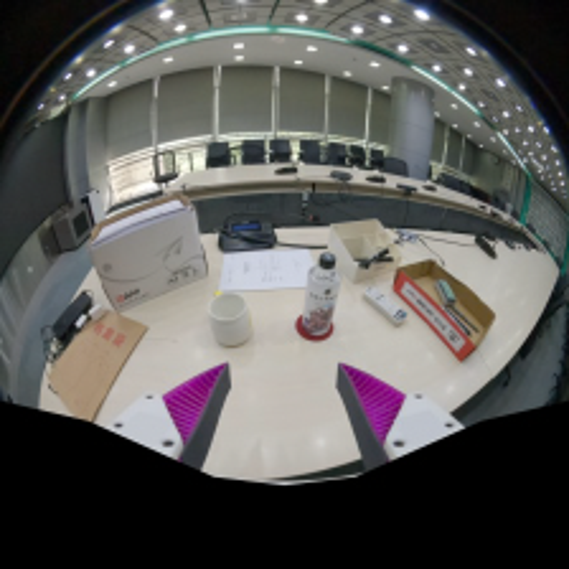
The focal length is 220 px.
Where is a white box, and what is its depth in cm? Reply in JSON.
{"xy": [148, 257], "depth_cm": 48.9}
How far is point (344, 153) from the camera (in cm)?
467.5
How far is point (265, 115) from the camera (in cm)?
394.9
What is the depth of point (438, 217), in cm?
268.1
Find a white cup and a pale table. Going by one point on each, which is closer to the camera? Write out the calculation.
White cup: pixel (232, 321), depth: about 41.4 cm
Pale table: pixel (280, 407), depth: about 35.9 cm
Compare the depths: 35.9 < 41.4
Answer: pale table
